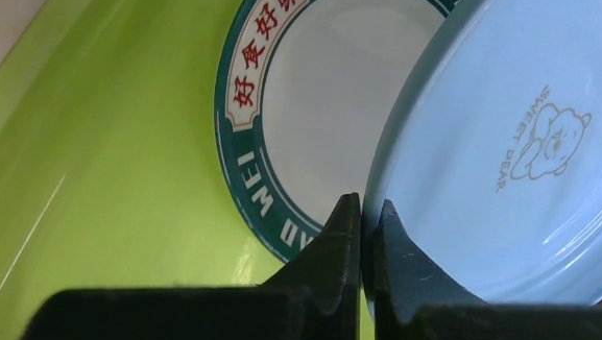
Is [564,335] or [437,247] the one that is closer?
[564,335]

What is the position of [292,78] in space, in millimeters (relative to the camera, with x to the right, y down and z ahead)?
(-4, -47, 232)

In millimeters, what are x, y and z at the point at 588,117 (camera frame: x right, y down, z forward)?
(119, -21, 170)

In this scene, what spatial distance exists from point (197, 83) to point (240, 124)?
29 millimetres

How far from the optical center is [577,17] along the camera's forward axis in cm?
13.5

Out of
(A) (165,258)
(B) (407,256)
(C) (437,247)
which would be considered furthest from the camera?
(A) (165,258)

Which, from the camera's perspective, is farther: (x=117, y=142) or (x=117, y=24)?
(x=117, y=142)

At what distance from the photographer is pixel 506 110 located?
0.149 meters

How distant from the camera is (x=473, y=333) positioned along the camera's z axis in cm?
3.0

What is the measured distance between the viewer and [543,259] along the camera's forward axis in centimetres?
20.7

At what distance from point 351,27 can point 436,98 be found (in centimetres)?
12.4

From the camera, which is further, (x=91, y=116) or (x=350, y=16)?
(x=350, y=16)

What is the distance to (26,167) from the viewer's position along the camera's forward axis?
0.184 meters

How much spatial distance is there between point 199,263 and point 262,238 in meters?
0.037

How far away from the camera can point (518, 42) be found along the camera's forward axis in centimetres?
13.2

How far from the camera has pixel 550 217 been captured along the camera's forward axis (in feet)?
0.649

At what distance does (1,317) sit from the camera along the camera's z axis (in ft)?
0.673

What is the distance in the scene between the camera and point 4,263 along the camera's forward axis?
19.8cm

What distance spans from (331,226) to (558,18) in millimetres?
100

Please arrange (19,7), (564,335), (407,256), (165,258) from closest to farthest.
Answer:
(564,335)
(407,256)
(19,7)
(165,258)

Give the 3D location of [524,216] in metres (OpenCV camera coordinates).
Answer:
(0.099, 0.021, 0.189)

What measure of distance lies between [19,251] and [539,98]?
0.703 ft

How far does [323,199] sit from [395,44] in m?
0.099
